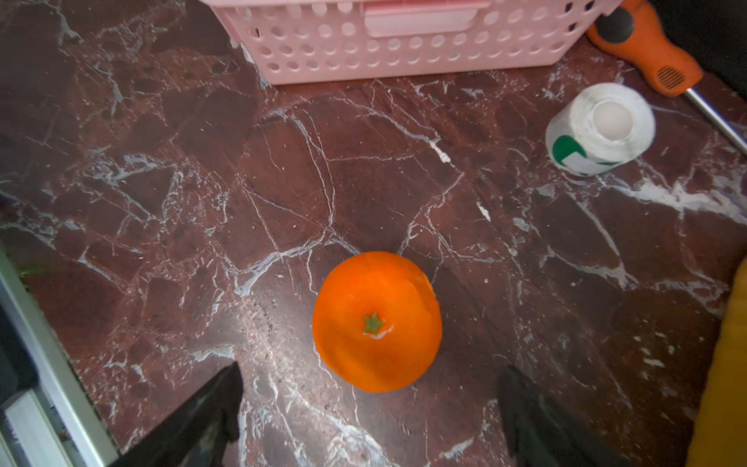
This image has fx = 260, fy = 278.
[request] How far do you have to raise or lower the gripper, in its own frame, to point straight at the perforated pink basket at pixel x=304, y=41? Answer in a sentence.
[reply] The TCP, moving up or down in gripper coordinates to center on the perforated pink basket at pixel x=304, y=41, needs to go 11.5 centimeters up.
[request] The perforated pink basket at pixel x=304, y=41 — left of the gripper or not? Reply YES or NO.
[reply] YES
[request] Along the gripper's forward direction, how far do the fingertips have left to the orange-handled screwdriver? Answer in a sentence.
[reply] The forward offset of the orange-handled screwdriver from the gripper's fingertips along the gripper's pointing direction is 17.1 centimeters.
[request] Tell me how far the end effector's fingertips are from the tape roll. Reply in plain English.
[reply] Straight-line range from the fingertips to the tape roll: 21.1 centimeters.
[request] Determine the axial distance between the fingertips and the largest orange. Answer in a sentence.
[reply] The forward offset of the largest orange from the gripper's fingertips along the gripper's pointing direction is 4.2 centimeters.
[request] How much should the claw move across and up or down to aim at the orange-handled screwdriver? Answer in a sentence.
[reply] The end effector points straight at the orange-handled screwdriver after shifting 18.9 centimeters right and 12.3 centimeters up.
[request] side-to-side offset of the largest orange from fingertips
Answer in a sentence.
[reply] To be in line with the largest orange, the fingertips should slide 0.5 centimeters right.
